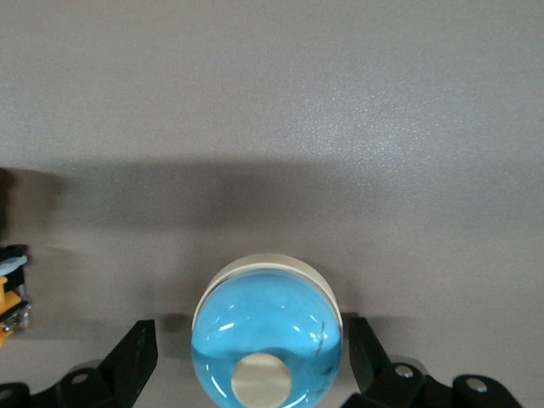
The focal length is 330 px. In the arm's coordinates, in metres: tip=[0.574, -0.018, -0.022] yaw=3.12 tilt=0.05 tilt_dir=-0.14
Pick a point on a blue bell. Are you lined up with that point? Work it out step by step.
Blue bell: at (268, 334)
Going straight down, the gripper lands at: (252, 325)
Error right in the picture: about 0.011 m
Error up in the picture: about 0.020 m, ignoring height (the point only appears below the landing spot because of the viewpoint)
Picture right, in the arm's axes = (cos(yaw), sin(yaw)) = (cos(3.12), sin(3.12)) = (-1.000, 0.022)
Picture up, in the arm's axes = (-sin(yaw), cos(yaw)) = (-0.022, -1.000)
Move = error right * picture right + error up * picture up = 0.011 * (-1.000, 0.022) + 0.020 * (-0.022, -1.000) = (-0.011, -0.020) m
Goal = tip + move = (0.574, -0.018) + (-0.011, -0.020) = (0.563, -0.038) m
Distance to move = sqrt((-0.011)^2 + (-0.020)^2) = 0.023 m
Lined up (within 0.02 m)? 0.023 >= 0.02, so no
